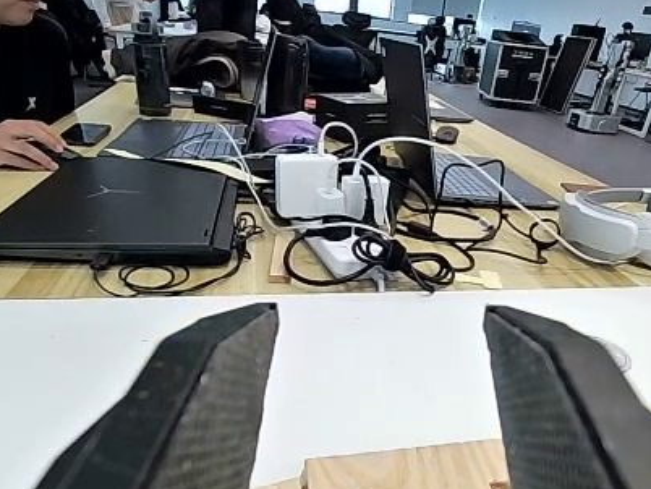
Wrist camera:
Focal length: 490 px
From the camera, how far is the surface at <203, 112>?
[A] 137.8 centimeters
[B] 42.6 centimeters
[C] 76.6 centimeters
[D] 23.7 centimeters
A
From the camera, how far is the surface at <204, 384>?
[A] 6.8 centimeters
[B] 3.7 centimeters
A
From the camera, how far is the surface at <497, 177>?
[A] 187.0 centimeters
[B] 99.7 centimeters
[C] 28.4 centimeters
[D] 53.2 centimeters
B
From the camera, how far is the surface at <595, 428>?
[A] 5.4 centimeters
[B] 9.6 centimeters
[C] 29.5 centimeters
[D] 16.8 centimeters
A
